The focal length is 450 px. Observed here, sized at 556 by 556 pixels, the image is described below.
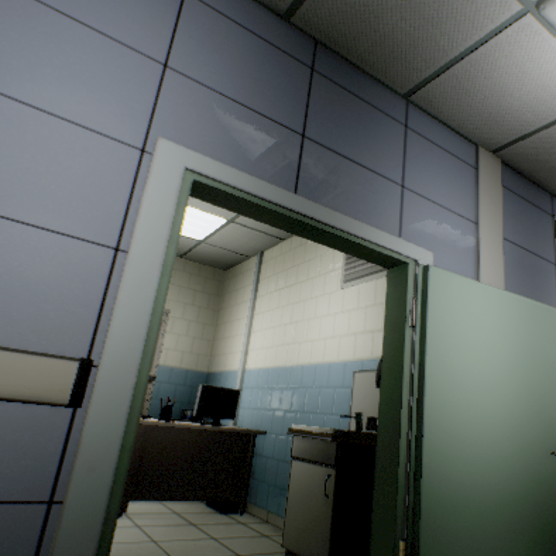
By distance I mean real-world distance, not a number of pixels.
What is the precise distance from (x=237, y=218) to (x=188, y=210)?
1.96ft

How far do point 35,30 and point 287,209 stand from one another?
4.40 feet

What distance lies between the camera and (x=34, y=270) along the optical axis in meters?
1.85

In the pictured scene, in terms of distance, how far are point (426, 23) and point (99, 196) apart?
2.06 metres

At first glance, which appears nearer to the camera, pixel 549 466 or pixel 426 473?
pixel 426 473

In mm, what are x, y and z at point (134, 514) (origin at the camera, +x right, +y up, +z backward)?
(-1355, -2284, -4558)

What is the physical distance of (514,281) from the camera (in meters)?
3.47

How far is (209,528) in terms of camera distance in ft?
13.9

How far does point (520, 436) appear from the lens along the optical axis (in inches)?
112

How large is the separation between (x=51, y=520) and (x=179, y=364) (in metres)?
5.45

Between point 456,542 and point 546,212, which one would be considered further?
point 546,212

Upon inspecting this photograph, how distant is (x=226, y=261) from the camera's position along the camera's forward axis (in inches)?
287

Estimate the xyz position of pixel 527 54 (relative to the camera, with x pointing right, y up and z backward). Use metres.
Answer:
(1.54, 1.38, -2.62)

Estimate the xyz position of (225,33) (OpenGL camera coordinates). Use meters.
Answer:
(-0.28, 1.34, -2.52)

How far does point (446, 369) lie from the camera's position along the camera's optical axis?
106 inches

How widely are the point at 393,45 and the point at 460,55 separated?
1.44 ft

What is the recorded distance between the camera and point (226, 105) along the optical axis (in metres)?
2.43

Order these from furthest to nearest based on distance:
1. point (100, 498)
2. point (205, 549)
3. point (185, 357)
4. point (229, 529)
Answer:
point (185, 357)
point (229, 529)
point (205, 549)
point (100, 498)

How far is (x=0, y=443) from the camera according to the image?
1695 millimetres

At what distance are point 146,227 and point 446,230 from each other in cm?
211

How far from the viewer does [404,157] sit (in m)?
3.08

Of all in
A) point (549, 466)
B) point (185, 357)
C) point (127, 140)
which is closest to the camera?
point (127, 140)

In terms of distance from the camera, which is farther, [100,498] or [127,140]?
[127,140]
